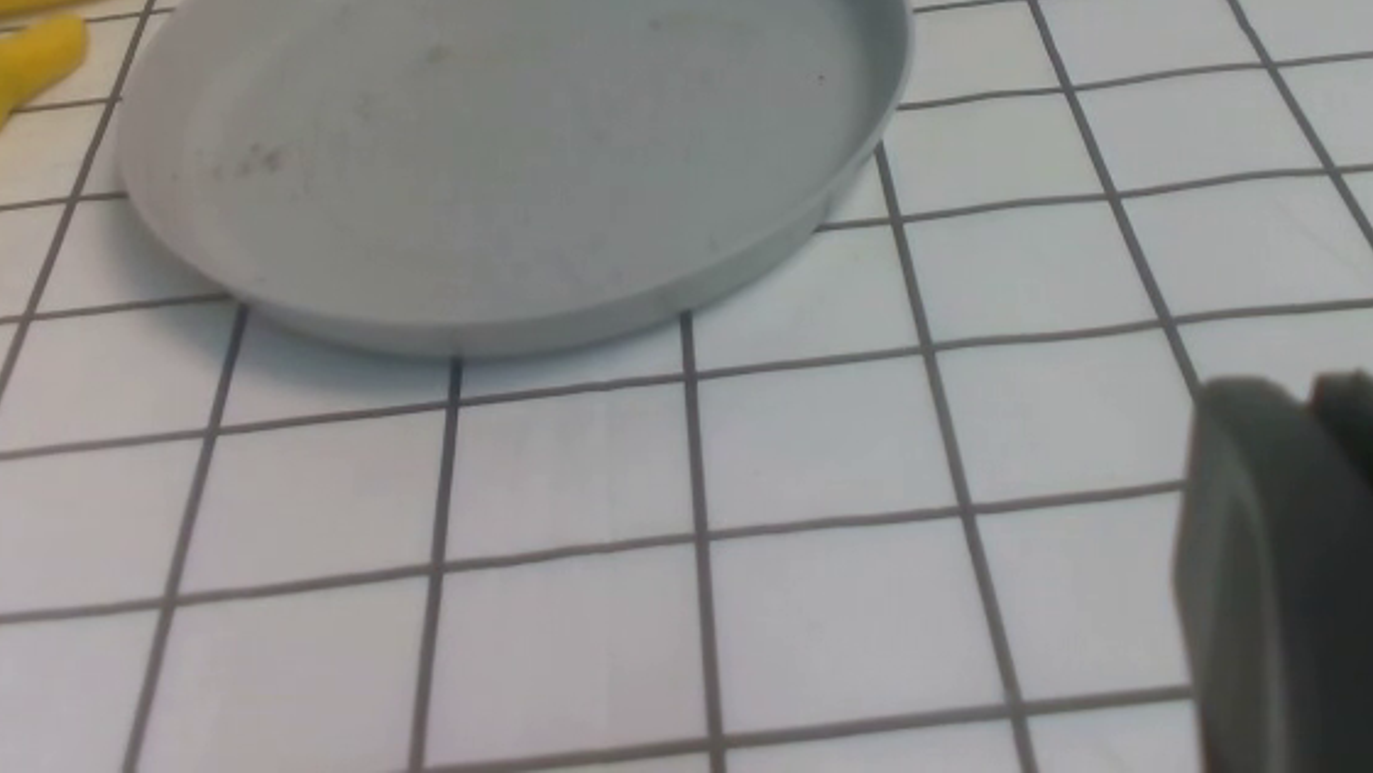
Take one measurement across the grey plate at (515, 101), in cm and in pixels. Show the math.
Real span ≈ 18.4 cm
Edges: (120, 172), (910, 41)
Span in the image = √((910 - 120)² + (172 - 41)²) = 801 px
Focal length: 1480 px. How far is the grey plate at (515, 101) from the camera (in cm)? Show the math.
Depth = focal length · real span / span in the image = 1480 · 18.4 / 801 = 34.0 cm
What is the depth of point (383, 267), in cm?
32.5
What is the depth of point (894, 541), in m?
0.266
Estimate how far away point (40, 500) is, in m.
0.290
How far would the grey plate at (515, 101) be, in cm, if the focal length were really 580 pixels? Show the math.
Depth = focal length · real span / span in the image = 580 · 18.4 / 801 = 13.3 cm
